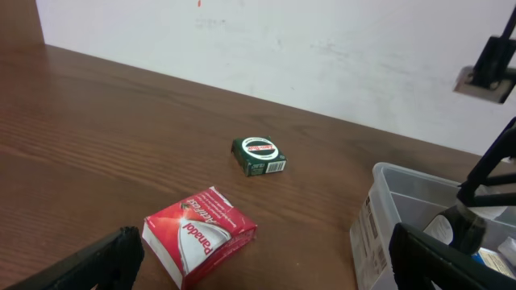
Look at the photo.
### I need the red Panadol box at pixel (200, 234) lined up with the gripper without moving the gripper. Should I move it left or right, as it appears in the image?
right

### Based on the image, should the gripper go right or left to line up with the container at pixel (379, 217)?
right

